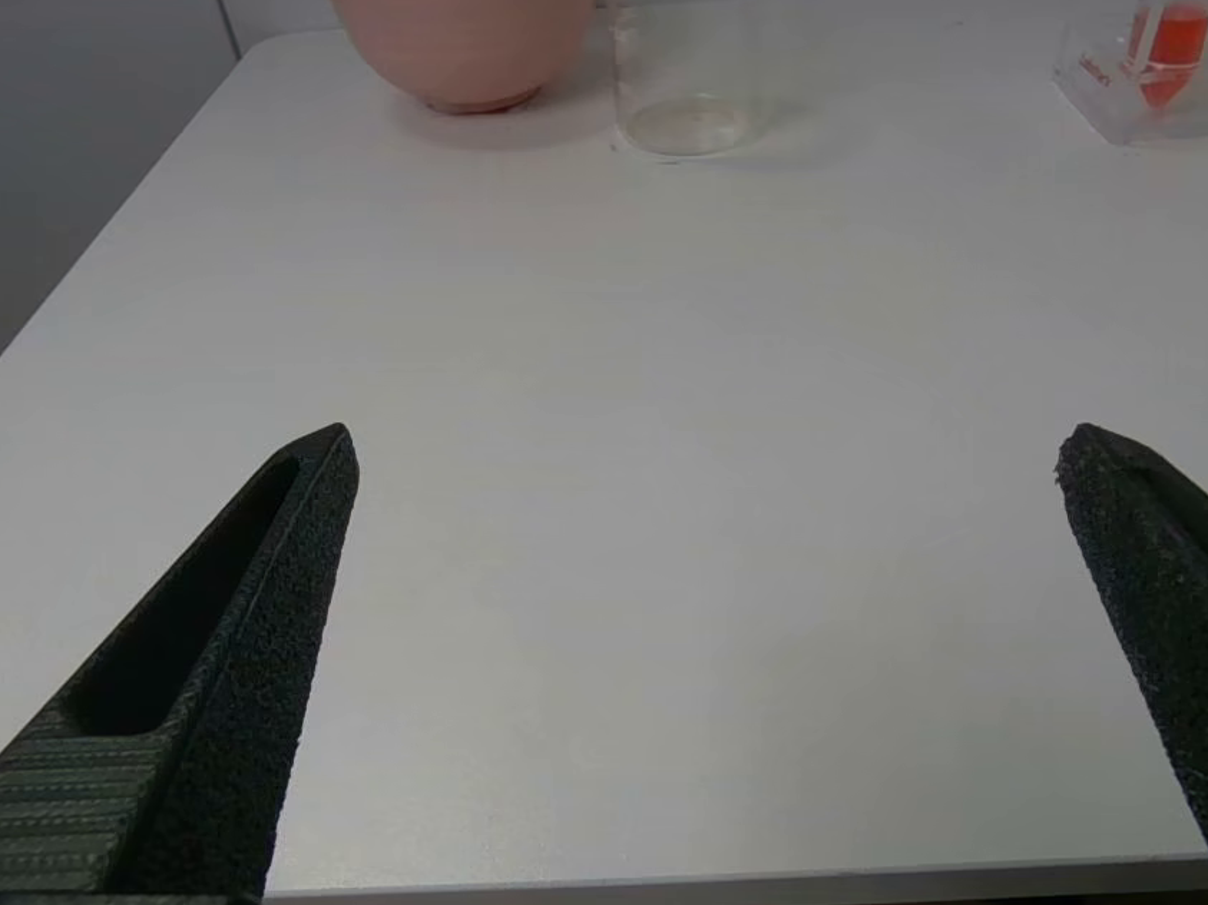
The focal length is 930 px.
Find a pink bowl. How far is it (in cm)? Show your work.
Position in the image: (466, 39)
Opposite edges: (354, 42), (582, 42)
Span in the image = 582 - 354 = 228 px
Physical span ≈ 12.0 cm
Depth = focal length × physical span / span in the image = 930 × 12.0 / 228 = 48.9 cm
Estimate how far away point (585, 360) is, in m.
0.349
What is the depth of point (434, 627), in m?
0.268
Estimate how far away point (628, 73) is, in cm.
45.3
